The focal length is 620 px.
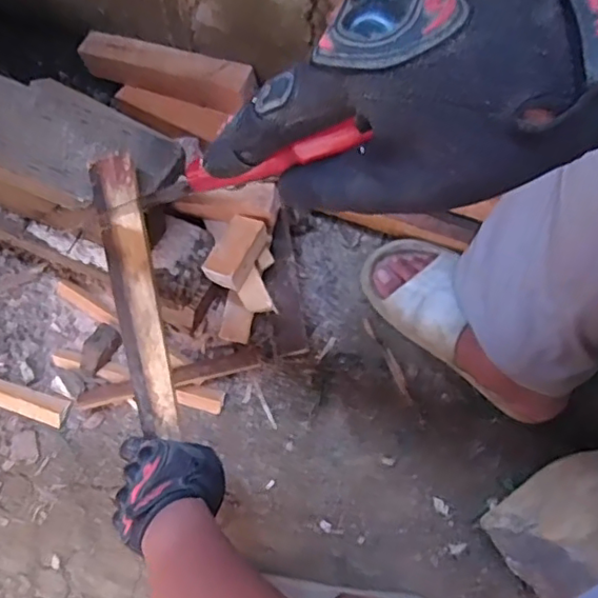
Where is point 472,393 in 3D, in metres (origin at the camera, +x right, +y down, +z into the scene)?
(0.219, 0.119, 0.790)

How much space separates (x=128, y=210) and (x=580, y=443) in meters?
0.599

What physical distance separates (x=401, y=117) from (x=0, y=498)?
2.456 feet

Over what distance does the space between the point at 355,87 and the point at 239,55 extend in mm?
583

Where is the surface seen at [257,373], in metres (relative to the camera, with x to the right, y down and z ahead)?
(-0.053, 0.095, 0.799)

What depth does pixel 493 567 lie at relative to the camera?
75.5cm

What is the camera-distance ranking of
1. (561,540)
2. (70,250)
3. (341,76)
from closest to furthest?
(341,76)
(561,540)
(70,250)

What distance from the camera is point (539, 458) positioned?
77.3 cm

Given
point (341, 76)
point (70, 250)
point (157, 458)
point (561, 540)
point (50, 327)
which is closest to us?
point (341, 76)

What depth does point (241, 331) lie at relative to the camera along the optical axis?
31.45 inches

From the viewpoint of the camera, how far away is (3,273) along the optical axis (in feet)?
2.735

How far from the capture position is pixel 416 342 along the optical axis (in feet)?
2.581

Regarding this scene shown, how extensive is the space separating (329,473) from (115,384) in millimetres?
291

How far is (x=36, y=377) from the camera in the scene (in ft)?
2.619

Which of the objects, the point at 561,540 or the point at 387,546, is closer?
the point at 561,540

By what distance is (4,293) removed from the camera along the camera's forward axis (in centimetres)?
82.9

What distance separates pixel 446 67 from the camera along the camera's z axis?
0.221 meters

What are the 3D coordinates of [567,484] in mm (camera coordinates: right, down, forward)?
(272, 188, 633)

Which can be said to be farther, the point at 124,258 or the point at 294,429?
the point at 294,429

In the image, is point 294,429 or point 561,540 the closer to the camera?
point 561,540

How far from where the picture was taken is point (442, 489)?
0.772 metres

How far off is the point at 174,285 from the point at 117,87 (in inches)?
12.52

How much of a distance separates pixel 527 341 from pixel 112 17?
630 millimetres
